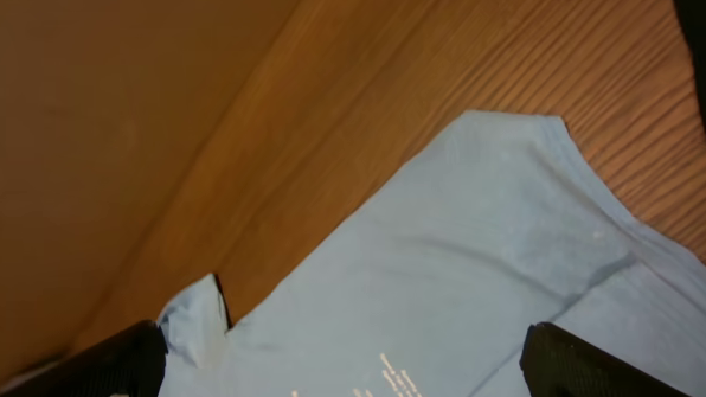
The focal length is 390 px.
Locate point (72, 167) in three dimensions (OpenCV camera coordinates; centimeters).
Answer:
(-34.6, -3.8, 46.2)

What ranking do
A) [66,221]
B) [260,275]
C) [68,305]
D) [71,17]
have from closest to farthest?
[71,17], [260,275], [66,221], [68,305]

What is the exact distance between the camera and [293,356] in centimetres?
43.2

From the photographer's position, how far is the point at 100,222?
54.8 centimetres

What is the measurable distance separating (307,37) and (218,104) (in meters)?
0.158

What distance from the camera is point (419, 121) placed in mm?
383

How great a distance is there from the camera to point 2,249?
480 millimetres

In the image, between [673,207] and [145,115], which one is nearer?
[673,207]

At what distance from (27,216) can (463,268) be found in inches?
20.68

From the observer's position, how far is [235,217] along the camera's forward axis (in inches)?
20.04

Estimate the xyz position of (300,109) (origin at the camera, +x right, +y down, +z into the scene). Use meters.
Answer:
(-0.065, -0.108, 0.469)

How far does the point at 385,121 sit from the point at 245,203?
0.219 metres

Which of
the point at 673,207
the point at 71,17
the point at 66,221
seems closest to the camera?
the point at 673,207

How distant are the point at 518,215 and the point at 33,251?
0.611 metres

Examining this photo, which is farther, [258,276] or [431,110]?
[258,276]

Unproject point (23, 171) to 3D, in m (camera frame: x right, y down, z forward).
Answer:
(-0.379, -0.031, 0.428)

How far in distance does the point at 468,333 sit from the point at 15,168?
0.512 meters

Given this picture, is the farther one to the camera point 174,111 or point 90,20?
point 174,111

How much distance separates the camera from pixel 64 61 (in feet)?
1.242

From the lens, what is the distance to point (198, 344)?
51.9 cm

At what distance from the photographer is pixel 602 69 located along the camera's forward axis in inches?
11.99

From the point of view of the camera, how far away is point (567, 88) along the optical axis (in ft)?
1.037

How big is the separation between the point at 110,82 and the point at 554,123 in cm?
45.2
